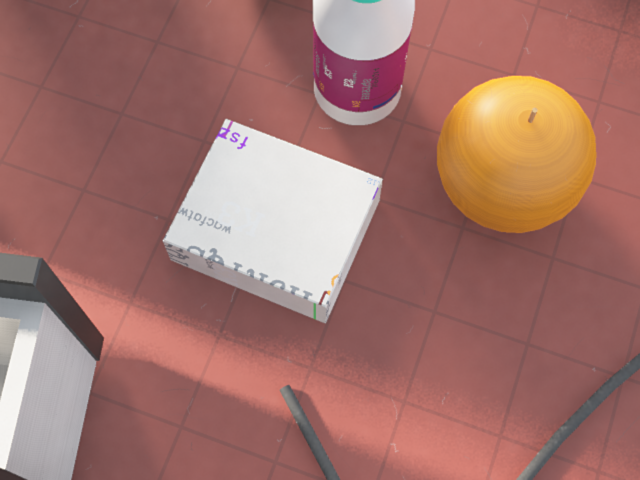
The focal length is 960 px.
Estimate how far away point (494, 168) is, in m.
0.45
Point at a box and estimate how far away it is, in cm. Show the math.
Location: (274, 220)
Opposite edges: (192, 185), (356, 252)
Size in pixels = √((356 - 192)² + (252 - 185)²) = 177 px
Actual size ≈ 9.0 cm
Distance = focal length · actual size / size in pixels = 960 · 9.0 / 177 = 48.8 cm
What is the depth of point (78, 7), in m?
0.56
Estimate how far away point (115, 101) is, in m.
0.54
